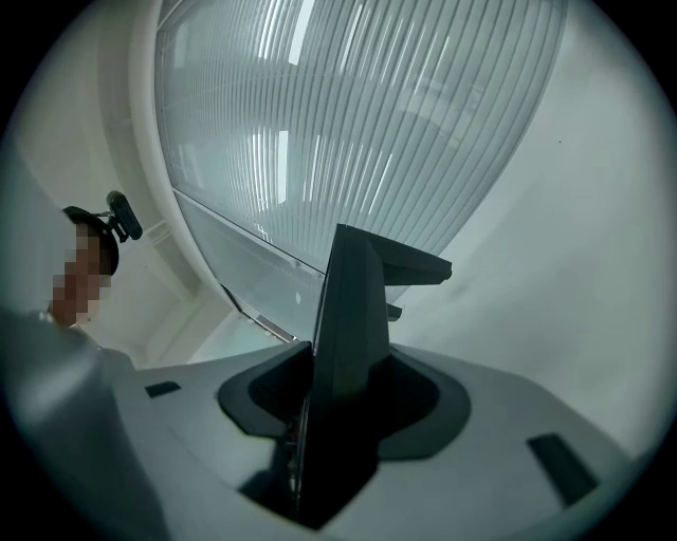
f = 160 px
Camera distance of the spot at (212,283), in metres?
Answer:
Approx. 1.862 metres.
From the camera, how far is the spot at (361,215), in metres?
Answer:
Approx. 0.390 metres.
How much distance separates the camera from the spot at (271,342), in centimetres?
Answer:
Approx. 208.9 centimetres.
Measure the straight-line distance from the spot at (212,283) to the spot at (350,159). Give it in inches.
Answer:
Approx. 95.8 inches.
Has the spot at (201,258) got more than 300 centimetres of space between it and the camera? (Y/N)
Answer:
N.
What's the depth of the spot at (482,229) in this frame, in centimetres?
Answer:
Approx. 20.3 centimetres.
